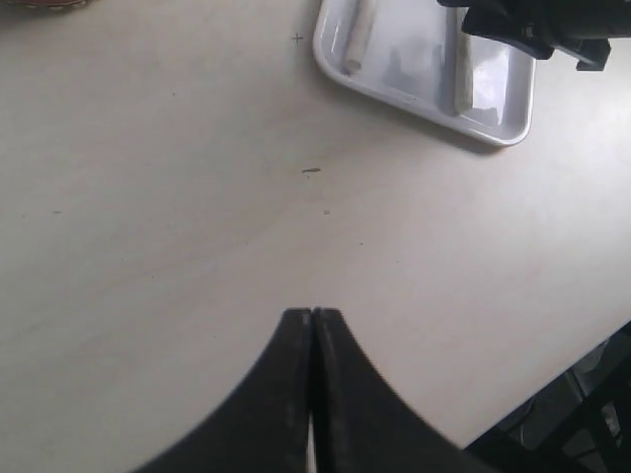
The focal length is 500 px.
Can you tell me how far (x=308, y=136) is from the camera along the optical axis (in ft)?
1.178

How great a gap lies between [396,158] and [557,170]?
0.494ft

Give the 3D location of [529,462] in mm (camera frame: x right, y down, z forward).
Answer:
(226, 239, 548)

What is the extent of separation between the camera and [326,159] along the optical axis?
360 millimetres

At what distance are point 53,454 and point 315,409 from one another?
234 millimetres

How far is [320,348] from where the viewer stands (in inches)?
3.80

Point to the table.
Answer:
(192, 194)

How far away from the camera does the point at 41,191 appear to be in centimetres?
29.6

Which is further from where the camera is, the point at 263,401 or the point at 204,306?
the point at 204,306

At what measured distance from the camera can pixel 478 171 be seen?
0.400m

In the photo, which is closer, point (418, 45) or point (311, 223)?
point (311, 223)

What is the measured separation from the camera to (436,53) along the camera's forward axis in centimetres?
40.8

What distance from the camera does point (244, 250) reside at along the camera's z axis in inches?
12.88

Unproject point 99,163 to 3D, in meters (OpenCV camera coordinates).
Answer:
(-0.134, -0.045, 0.309)

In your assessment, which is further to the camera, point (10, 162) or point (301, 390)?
point (10, 162)

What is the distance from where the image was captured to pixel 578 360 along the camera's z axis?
39.5 centimetres

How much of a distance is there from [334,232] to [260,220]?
2.09 inches

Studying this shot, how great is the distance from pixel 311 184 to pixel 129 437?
19.1cm
